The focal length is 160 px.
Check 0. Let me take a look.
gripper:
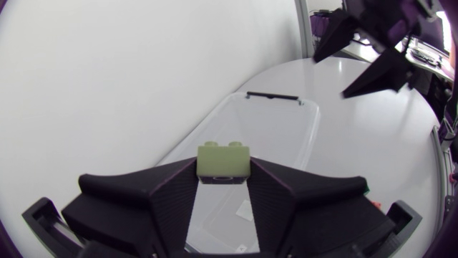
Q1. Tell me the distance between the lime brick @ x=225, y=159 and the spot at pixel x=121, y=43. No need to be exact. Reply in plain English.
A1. I'd say 43 cm.

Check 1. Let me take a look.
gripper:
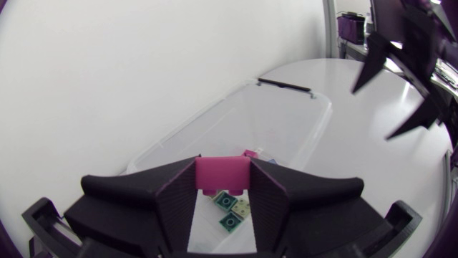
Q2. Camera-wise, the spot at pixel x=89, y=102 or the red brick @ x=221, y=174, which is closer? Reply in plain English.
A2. Closer: the red brick @ x=221, y=174

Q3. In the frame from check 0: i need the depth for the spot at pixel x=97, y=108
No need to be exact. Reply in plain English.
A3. Close to 33 cm.

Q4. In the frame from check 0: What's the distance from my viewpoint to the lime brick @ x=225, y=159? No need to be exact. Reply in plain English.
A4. The camera is 9 cm from the lime brick @ x=225, y=159.

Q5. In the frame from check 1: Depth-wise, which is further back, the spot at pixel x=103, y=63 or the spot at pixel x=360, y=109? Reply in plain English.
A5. the spot at pixel x=360, y=109

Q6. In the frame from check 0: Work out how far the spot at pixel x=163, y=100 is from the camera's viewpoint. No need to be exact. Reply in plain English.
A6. Somewhere near 48 cm.

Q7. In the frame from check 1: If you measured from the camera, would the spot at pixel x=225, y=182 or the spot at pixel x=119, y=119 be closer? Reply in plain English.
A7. Pretty sure it's the spot at pixel x=225, y=182.

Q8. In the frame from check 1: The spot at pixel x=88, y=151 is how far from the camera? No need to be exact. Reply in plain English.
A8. The spot at pixel x=88, y=151 sits about 36 cm away.

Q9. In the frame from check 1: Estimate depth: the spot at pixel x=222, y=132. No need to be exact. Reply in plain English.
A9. Estimated at 32 cm.

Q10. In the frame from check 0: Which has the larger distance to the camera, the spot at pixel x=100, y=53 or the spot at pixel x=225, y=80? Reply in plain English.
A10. The more distant is the spot at pixel x=225, y=80.

